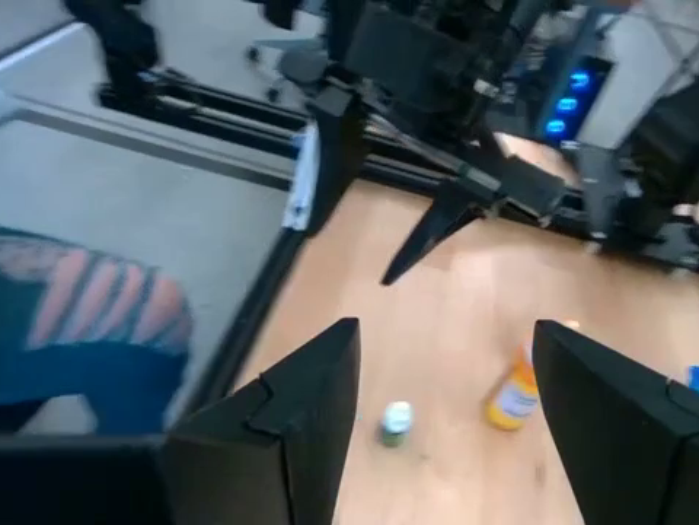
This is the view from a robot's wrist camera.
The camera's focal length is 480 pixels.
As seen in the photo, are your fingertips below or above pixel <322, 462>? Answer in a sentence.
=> In the photo, the fingertips are above pixel <322, 462>.
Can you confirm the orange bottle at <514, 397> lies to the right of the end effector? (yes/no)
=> yes
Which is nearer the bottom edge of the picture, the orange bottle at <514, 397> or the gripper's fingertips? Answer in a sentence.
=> The orange bottle at <514, 397> is closer to the bottom edge than the gripper's fingertips.
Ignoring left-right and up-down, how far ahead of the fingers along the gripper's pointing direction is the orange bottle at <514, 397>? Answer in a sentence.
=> Counting only the direction the gripper points, the orange bottle at <514, 397> is ahead of the jaw tips by 18.6 cm.
